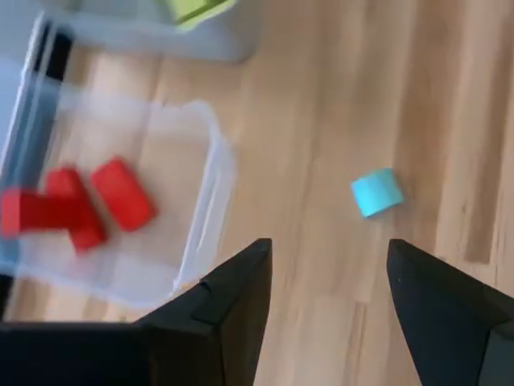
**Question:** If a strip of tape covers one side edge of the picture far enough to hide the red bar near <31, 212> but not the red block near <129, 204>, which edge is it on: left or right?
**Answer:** left

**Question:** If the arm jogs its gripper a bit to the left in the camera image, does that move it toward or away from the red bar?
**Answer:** toward

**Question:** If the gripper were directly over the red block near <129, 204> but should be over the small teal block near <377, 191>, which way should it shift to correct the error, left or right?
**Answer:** right

